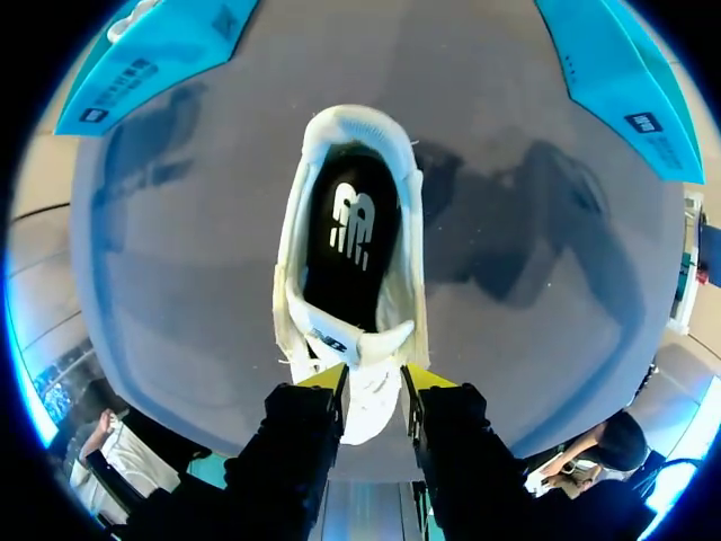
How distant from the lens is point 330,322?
99 millimetres

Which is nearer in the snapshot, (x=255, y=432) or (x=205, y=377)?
(x=205, y=377)

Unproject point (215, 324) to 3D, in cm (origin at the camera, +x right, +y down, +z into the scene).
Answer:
(-18.6, 5.4, 22.6)

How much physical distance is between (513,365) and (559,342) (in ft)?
0.264

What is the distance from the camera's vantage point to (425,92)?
0.547 ft

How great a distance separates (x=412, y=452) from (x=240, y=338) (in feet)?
0.973

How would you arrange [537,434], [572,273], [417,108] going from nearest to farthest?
[417,108] < [572,273] < [537,434]

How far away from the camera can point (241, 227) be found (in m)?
0.198

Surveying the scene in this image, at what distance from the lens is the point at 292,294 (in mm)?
115

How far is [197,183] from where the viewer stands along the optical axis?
0.182m

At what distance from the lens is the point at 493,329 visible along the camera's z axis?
0.764ft

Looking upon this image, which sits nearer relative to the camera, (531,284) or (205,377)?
(531,284)

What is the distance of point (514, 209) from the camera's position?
0.649 feet

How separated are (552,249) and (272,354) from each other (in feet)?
1.092

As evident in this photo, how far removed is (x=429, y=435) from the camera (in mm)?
66

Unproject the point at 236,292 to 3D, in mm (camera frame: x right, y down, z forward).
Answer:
(-146, 16, 216)

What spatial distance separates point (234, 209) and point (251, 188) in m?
0.027
